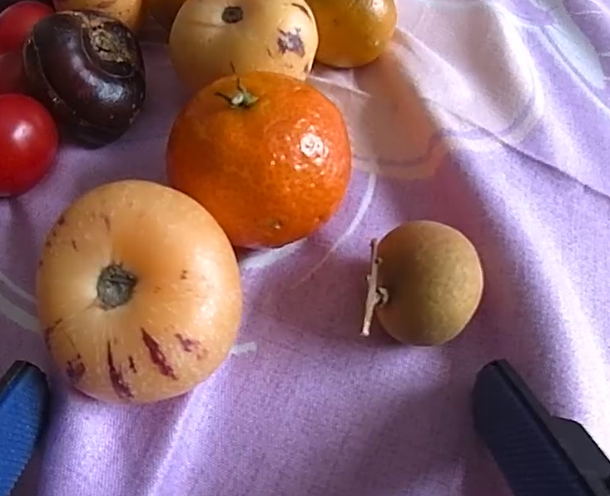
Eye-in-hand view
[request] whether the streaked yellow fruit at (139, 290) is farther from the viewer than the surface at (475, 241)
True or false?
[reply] False.
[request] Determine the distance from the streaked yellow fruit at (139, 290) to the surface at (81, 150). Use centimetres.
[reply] The distance is about 7.7 cm.
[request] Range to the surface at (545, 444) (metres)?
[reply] It's roughly 0.080 m from the lens.
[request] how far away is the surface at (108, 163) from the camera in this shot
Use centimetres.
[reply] About 14.7 cm.
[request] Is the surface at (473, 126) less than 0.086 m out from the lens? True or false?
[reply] False.
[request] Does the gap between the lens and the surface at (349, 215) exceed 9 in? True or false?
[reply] False.
